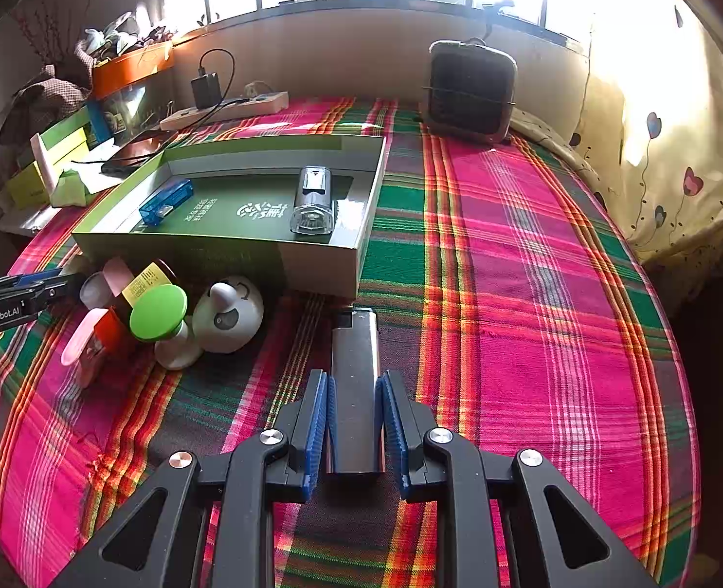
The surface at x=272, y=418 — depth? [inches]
4.6 inches
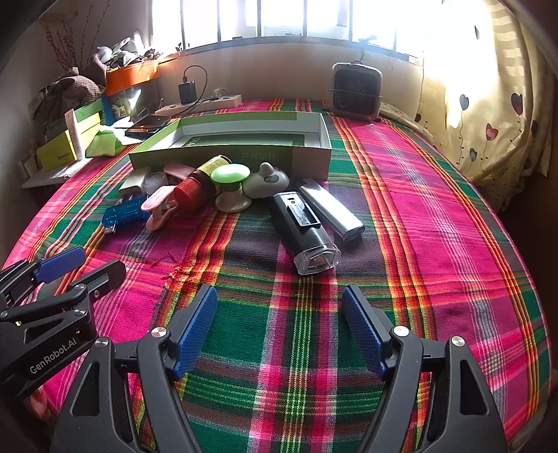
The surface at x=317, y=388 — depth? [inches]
3.4 inches
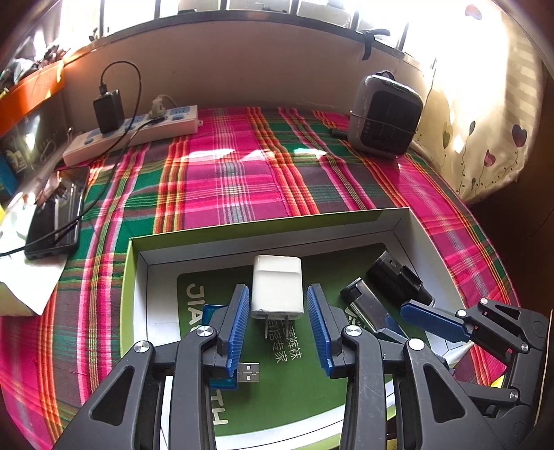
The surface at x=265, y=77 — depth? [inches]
14.1 inches
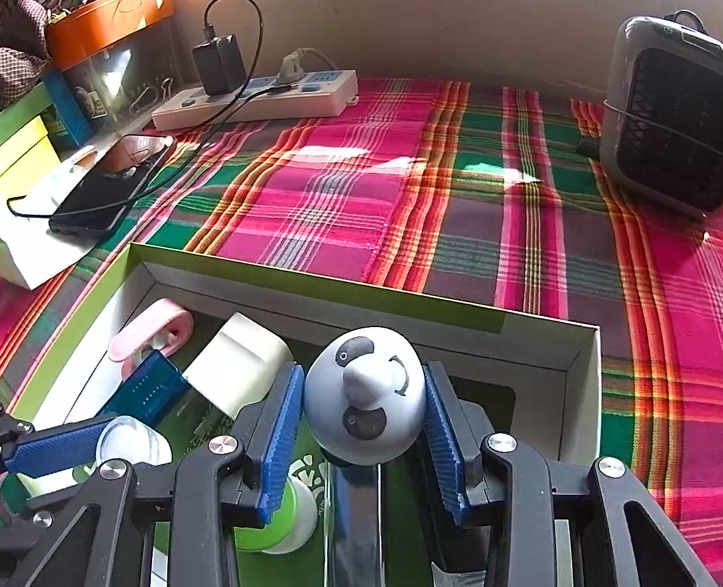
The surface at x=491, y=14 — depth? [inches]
12.6 inches
